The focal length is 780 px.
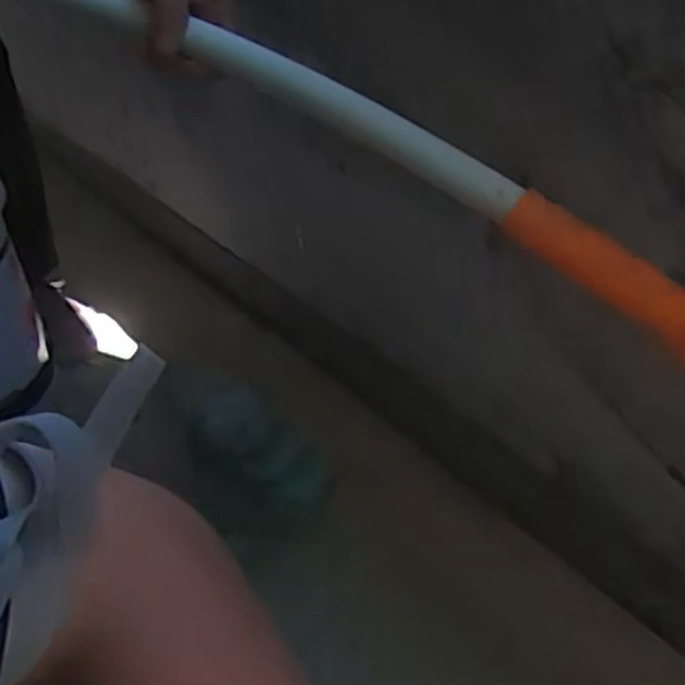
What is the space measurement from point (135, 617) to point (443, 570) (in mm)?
555

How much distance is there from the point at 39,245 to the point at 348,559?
2.089 ft

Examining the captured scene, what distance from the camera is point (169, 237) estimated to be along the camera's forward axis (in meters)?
1.16

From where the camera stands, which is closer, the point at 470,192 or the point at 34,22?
the point at 470,192

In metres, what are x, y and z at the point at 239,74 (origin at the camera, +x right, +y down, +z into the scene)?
(-0.063, -0.168, 0.497)

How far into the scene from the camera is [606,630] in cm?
71.5

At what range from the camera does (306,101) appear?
0.48 metres

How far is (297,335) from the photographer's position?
3.605 ft

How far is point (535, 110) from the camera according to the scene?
528mm

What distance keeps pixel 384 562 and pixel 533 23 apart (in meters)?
0.54

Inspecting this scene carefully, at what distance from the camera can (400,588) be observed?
79.0 cm

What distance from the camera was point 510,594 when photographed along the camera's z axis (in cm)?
76.5

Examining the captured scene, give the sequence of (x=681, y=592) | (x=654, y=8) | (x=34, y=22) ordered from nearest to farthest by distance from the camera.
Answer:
1. (x=654, y=8)
2. (x=681, y=592)
3. (x=34, y=22)

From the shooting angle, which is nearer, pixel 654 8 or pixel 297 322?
pixel 654 8

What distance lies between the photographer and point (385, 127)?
46.3 centimetres

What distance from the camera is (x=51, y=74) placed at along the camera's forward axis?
3.544ft

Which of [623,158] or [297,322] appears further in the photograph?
[297,322]

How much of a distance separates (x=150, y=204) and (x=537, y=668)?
0.80 meters

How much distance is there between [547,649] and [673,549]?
0.17 meters

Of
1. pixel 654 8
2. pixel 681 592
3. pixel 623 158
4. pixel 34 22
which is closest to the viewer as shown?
pixel 654 8

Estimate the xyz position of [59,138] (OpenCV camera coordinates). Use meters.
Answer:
(-0.405, -0.300, 1.202)

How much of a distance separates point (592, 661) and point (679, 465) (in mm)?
240

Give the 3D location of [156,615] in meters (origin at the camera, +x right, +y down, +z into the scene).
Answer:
(-0.062, 0.093, 0.286)
